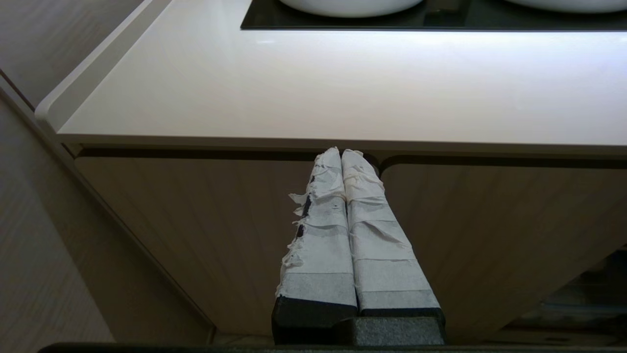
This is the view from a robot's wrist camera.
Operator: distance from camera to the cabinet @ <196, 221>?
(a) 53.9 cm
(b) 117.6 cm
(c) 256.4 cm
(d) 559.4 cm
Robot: (a)
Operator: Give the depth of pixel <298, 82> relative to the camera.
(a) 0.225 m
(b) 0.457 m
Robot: (b)
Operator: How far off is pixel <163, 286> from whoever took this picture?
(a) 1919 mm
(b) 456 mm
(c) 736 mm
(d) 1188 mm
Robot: (c)
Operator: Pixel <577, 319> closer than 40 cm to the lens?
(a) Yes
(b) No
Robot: (b)
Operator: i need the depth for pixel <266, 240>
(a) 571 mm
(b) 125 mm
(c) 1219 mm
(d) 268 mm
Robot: (a)
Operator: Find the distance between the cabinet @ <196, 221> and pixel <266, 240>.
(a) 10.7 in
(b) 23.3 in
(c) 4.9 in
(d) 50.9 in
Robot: (c)
